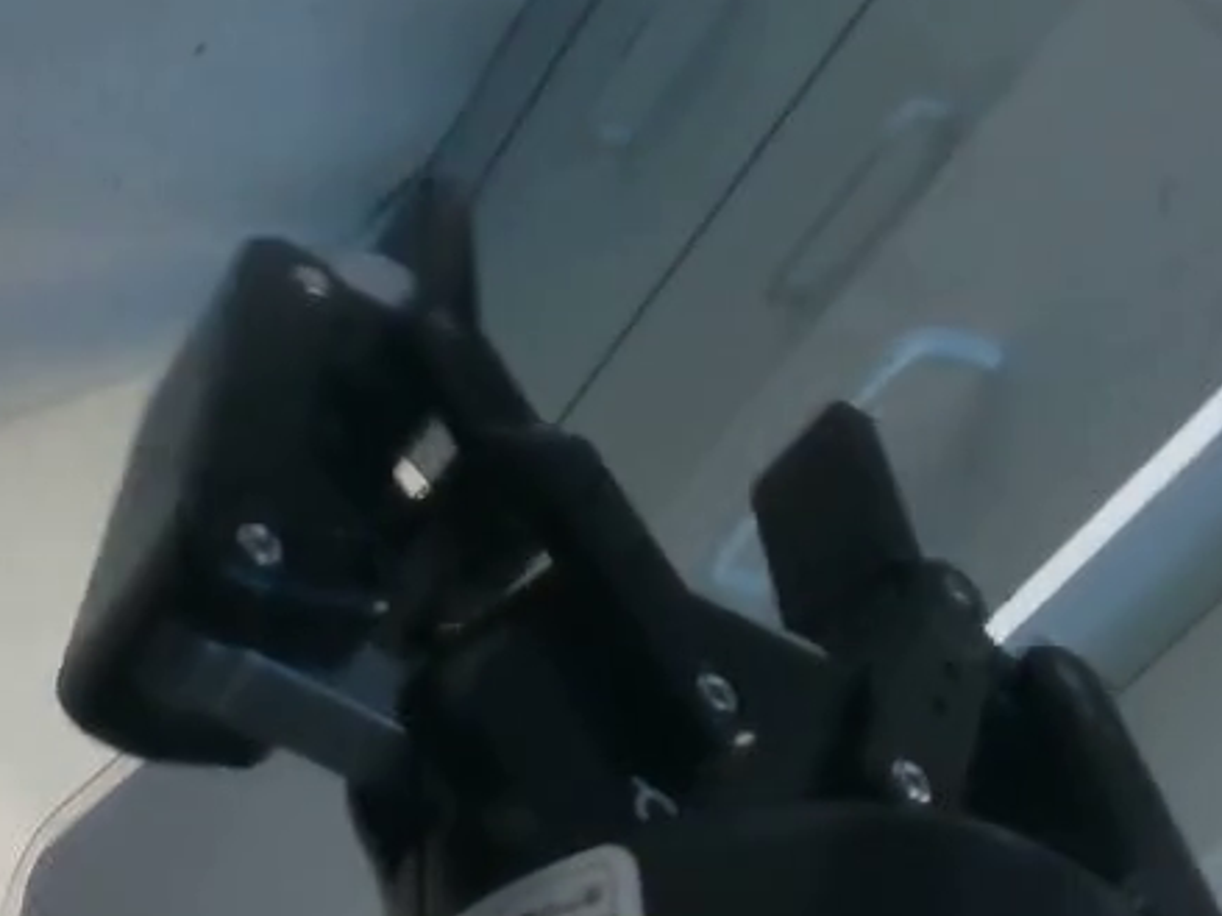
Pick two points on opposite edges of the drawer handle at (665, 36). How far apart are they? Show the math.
Physical size ≈ 2.3 cm
Endpoints: (646, 21), (702, 66)
Size in pixels = sqrt((702 - 646)^2 + (66 - 21)^2) = 72 px
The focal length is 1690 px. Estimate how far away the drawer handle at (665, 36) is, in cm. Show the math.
Distance from the camera = focal length * physical size / size in pixels = 1690 * 2.3 / 72 = 54.0 cm
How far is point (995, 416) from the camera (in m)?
0.328
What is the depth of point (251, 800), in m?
1.375
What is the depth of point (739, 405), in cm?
54.3
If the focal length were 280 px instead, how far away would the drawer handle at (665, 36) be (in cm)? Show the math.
Distance from the camera = focal length * physical size / size in pixels = 280 * 2.3 / 72 = 8.9 cm
